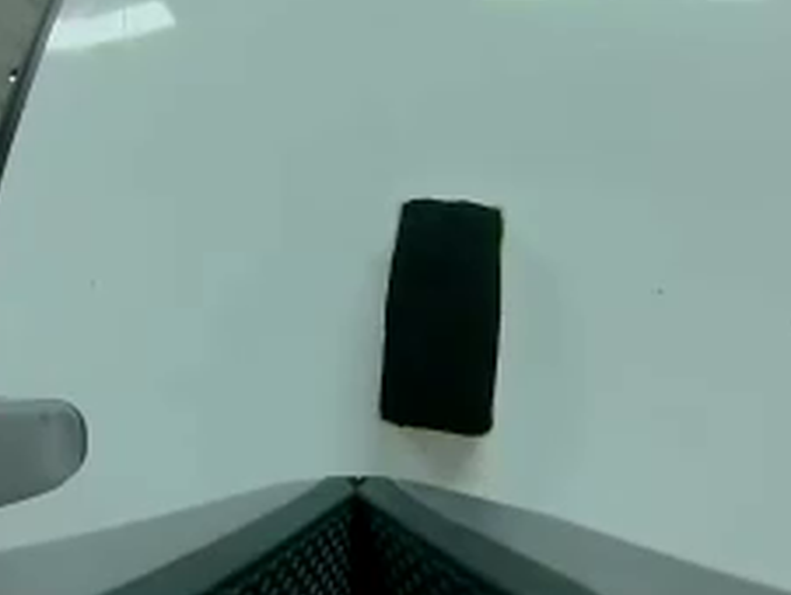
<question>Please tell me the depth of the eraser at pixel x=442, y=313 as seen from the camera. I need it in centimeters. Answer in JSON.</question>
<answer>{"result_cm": 23.9}</answer>
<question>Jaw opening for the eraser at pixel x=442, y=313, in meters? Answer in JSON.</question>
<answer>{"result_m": 0.051}</answer>
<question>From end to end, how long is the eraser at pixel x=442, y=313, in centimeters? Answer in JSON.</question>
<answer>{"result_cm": 10.6}</answer>
